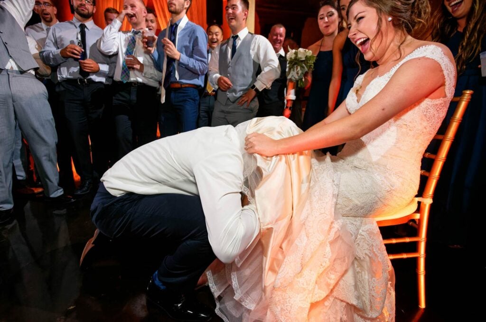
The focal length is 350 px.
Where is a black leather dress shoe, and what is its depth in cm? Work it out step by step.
Location: (60, 199)
Edge pixels: (43, 199), (75, 199)
Size in the image = 75 - 43 = 32 px
Actual size: about 22.1 cm
Distance from the camera = focal length * actual size / size in the image = 350 * 22.1 / 32 = 241.7 cm
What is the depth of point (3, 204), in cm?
218.8
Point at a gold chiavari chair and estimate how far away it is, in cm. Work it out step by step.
Location: (425, 199)
Edge pixels: (419, 306), (462, 91)
Size in the image = sqrt((462 - 419)^2 + (306 - 91)^2) = 219 px
Actual size: about 87.7 cm
Distance from the camera = focal length * actual size / size in the image = 350 * 87.7 / 219 = 140.2 cm
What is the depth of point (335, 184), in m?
1.22
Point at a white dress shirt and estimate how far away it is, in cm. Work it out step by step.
Location: (196, 176)
Edge pixels: (136, 148), (258, 220)
Size in the image = sqrt((258 - 136)^2 + (220 - 148)^2) = 142 px
Actual size: about 48.0 cm
Distance from the camera = focal length * actual size / size in the image = 350 * 48.0 / 142 = 118.3 cm
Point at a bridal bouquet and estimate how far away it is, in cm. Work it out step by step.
Location: (299, 64)
Edge pixels: (297, 86), (303, 48)
Size in the image = sqrt((303 - 297)^2 + (86 - 48)^2) = 38 px
Actual size: about 29.0 cm
Distance from the camera = focal length * actual size / size in the image = 350 * 29.0 / 38 = 267.1 cm
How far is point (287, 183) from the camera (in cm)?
117.4
